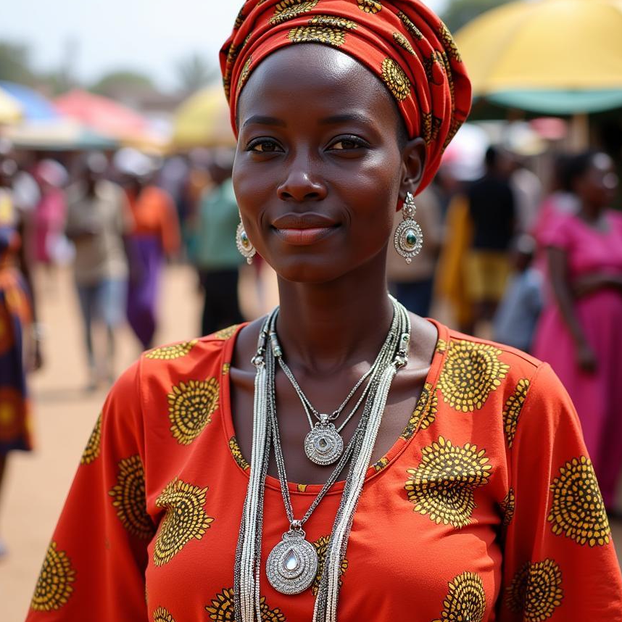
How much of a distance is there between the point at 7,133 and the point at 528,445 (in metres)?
18.7

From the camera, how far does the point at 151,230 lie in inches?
411

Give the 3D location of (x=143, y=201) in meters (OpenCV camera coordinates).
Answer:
(-1.72, -1.12, 10.51)

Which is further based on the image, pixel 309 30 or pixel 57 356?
pixel 57 356

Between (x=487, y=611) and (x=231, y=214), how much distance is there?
6.87m

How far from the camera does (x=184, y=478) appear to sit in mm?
1854

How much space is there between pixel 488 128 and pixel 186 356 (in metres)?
22.6

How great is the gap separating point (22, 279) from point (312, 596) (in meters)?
4.67

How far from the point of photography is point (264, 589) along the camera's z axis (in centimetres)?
174

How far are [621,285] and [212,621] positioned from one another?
439 centimetres

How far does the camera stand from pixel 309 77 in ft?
5.74

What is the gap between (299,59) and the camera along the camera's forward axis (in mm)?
1766

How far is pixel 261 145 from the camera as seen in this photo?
70.6 inches

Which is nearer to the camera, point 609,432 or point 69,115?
point 609,432

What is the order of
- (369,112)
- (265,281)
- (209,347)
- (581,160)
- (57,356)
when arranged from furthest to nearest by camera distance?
(265,281), (57,356), (581,160), (209,347), (369,112)

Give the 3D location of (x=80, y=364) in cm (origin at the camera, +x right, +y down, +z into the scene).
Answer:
(-256, 59, 1140)

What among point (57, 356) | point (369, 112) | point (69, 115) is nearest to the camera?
point (369, 112)

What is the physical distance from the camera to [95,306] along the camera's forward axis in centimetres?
983

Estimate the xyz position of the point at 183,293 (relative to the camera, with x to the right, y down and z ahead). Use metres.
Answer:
(-2.16, -0.30, 17.50)

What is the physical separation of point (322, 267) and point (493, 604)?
660mm

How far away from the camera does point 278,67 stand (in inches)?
69.9

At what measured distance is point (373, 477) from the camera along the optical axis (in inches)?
70.5

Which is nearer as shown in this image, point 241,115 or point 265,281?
point 241,115
